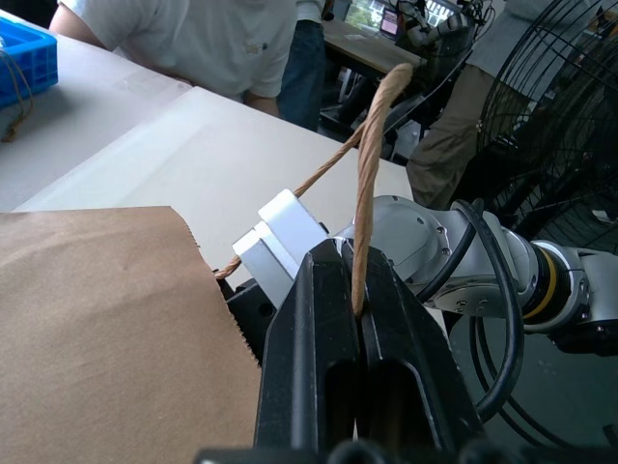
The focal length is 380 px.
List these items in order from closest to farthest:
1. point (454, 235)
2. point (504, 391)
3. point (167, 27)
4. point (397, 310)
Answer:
1. point (397, 310)
2. point (504, 391)
3. point (454, 235)
4. point (167, 27)

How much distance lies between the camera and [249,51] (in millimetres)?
847

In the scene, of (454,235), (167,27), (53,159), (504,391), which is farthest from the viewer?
(167,27)

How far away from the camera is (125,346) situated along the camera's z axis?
0.11 m

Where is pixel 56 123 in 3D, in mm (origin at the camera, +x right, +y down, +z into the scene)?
(-267, -119, 402)

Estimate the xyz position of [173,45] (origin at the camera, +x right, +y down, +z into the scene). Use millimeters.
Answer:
(-256, -359, 718)

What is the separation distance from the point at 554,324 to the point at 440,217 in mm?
118

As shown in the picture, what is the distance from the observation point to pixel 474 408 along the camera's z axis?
0.193 ft

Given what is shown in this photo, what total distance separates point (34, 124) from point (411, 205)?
1.279 ft

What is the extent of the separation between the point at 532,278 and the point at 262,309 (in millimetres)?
188

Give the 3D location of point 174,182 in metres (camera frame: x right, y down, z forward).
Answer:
(-0.140, -0.055, 0.399)

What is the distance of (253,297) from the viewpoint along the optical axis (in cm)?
14.2

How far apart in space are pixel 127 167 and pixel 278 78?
682mm

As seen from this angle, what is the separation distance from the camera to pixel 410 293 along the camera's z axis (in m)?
0.07

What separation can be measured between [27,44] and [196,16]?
0.40 m

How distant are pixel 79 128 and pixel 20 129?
54mm

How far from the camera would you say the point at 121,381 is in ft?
0.35

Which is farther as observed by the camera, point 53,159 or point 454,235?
point 53,159

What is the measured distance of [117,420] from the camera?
101 millimetres

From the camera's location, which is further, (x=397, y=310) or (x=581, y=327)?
(x=581, y=327)

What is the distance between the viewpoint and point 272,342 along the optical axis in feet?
0.21

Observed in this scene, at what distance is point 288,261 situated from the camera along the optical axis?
0.13 m

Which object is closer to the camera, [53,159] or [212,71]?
[53,159]
